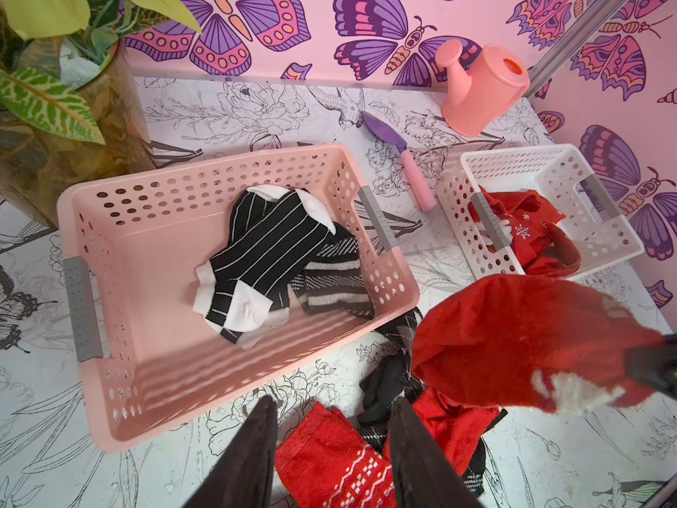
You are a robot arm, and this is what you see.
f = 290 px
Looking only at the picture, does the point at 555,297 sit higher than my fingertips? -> Yep.
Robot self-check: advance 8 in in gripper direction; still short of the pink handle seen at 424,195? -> Yep.
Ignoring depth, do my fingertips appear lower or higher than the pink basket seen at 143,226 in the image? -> Lower.
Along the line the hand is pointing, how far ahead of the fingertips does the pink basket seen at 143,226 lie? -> About 242 mm.
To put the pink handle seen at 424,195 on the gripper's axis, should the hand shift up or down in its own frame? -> Down.
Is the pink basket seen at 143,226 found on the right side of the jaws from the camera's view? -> Nope.
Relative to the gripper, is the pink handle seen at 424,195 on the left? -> Nope.
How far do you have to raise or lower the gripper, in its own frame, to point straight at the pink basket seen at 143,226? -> 37 mm down.
